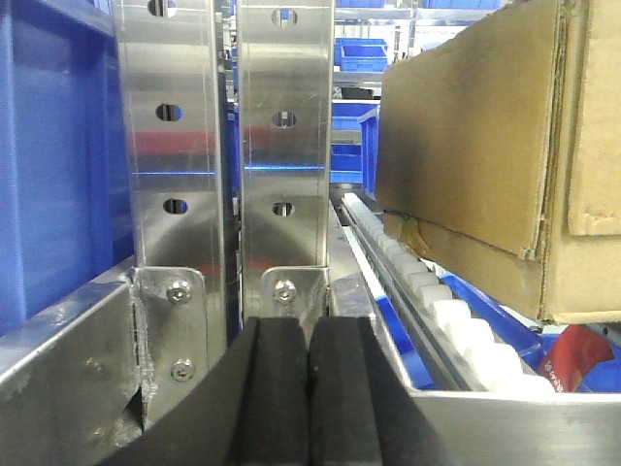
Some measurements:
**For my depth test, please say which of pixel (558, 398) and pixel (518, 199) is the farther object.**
pixel (518, 199)

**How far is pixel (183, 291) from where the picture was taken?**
0.268 metres

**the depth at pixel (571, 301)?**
0.279 metres

